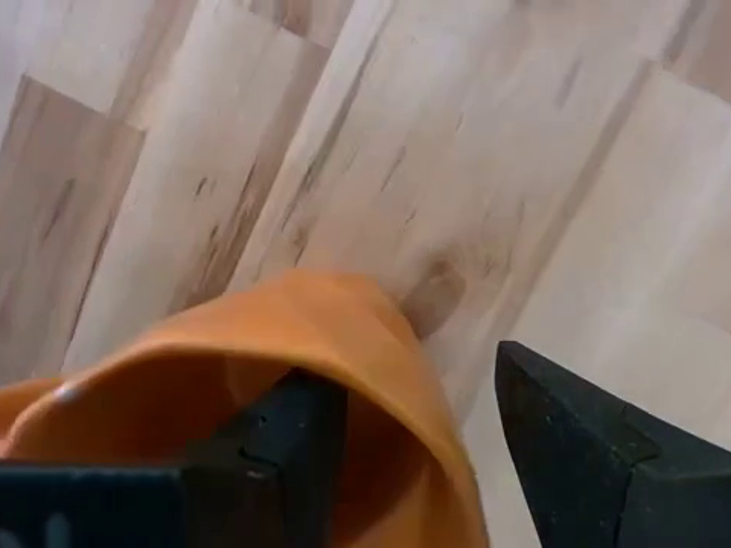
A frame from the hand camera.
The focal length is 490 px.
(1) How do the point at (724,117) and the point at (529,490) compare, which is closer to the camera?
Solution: The point at (529,490)
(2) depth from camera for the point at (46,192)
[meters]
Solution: About 0.171 m
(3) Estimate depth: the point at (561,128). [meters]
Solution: About 0.156 m
